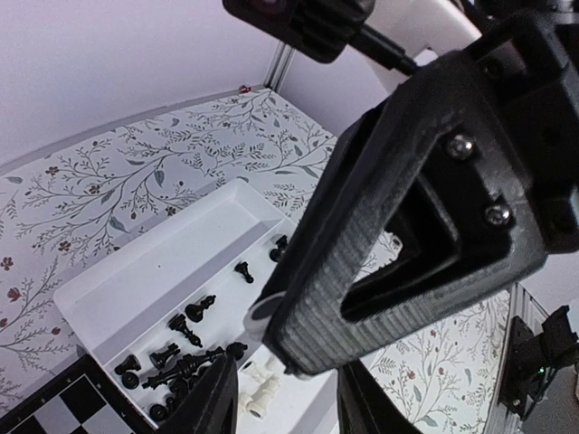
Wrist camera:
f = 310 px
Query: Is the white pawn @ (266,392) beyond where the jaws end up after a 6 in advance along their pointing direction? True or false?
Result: false
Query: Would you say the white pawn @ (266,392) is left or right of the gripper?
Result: left
